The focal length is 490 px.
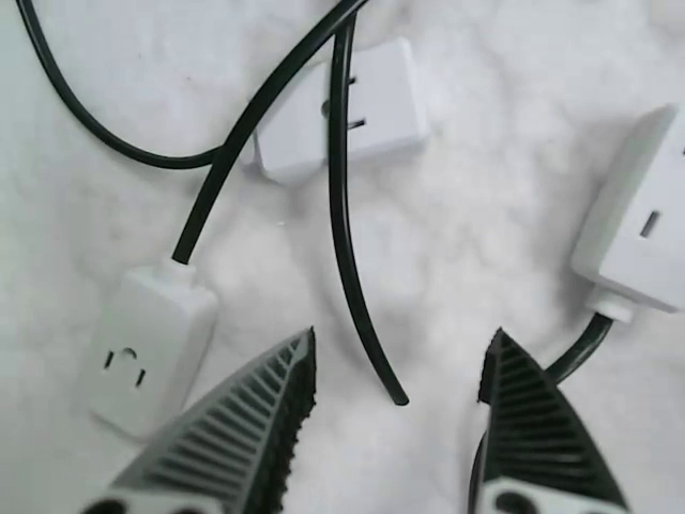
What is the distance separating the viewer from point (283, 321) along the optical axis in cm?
14.4

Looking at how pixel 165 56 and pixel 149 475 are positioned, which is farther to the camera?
pixel 165 56

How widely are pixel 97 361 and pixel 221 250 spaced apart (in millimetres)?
45

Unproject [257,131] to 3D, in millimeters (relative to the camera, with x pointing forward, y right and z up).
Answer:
(124, -19, 30)

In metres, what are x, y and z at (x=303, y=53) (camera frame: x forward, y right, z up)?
(0.115, -0.007, 0.047)

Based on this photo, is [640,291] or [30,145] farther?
[30,145]

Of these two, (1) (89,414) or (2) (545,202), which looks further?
(1) (89,414)

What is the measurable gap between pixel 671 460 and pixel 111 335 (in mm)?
156

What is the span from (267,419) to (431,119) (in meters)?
0.087

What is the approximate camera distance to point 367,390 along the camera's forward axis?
5.60 inches

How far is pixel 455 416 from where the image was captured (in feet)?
0.455

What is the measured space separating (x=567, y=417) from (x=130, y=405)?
110 mm

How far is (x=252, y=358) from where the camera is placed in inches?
5.77

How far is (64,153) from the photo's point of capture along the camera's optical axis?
150mm

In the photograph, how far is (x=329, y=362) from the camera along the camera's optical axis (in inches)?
5.63

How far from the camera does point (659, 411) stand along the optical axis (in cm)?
13.0

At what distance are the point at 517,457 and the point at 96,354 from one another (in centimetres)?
11.0

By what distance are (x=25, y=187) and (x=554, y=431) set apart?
0.160 metres

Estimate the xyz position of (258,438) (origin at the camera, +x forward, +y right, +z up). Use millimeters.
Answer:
(92, -14, -35)

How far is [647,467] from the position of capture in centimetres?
13.2

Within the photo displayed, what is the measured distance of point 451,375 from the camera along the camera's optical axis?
138 millimetres

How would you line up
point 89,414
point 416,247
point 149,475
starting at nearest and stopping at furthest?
point 149,475
point 416,247
point 89,414

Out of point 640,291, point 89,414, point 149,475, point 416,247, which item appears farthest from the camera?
point 89,414
